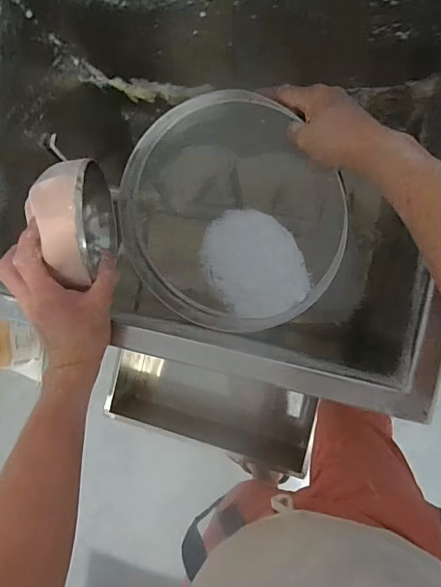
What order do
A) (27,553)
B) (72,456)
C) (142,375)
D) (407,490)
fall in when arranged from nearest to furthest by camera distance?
(27,553) → (72,456) → (407,490) → (142,375)

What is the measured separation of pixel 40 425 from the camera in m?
0.40

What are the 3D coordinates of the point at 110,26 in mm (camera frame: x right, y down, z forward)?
(-199, -484, 765)

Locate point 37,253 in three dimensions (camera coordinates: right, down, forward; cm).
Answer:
(-18.3, -4.0, 42.3)

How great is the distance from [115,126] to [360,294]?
67.5cm

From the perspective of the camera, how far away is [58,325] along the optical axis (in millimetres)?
431

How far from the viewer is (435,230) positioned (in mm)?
346

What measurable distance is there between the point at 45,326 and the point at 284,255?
313mm

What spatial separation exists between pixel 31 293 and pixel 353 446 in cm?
53.7

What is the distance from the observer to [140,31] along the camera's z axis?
0.78m

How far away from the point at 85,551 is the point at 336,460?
130.4 centimetres

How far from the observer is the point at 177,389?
4.487 feet

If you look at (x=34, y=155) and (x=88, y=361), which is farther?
(x=34, y=155)

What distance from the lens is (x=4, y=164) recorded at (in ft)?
2.19

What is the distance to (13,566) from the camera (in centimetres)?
34.2

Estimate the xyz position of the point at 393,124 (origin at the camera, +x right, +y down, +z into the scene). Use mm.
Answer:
(302, -295, 737)

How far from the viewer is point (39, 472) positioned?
38.8cm

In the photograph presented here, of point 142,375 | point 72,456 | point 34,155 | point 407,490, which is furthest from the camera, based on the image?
point 142,375

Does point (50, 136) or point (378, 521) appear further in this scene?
point (50, 136)

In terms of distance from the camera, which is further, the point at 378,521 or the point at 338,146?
the point at 378,521

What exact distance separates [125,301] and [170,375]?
502mm

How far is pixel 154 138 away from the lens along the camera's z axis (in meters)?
0.54

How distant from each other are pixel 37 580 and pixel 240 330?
1.210 feet
